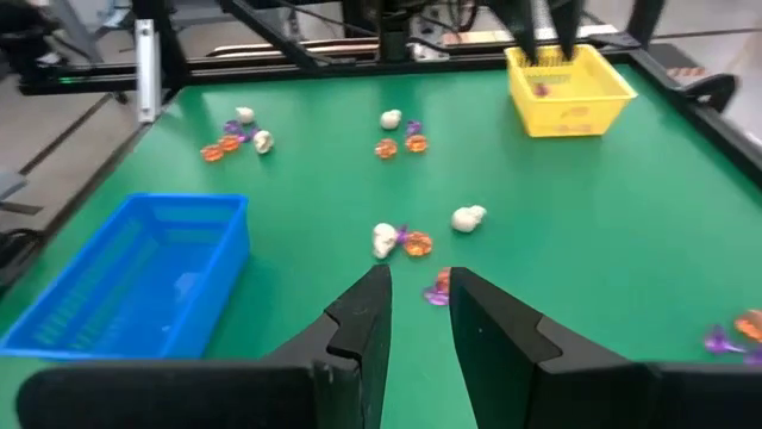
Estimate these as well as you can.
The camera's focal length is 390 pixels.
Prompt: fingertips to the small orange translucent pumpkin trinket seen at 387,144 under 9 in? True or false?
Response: False

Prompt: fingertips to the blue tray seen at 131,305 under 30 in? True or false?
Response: True

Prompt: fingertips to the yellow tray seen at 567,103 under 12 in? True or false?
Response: False

